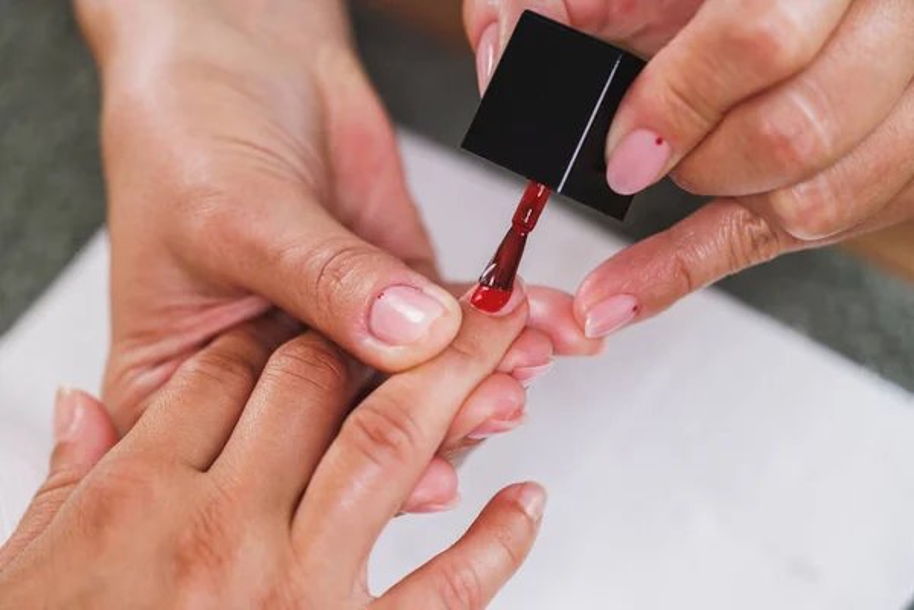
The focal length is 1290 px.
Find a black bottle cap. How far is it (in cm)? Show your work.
Position in the image: (555, 110)
Endpoints: (541, 16), (567, 195)
Apparent size = √((567 - 541)² + (195 - 16)²) = 181 px
Actual size ≈ 3.0 cm
Distance from the camera = focal length · actual size / apparent size = 1290 · 3.0 / 181 = 21.4 cm
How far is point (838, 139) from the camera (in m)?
0.22
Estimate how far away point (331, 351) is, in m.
0.24
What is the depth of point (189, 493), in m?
0.22
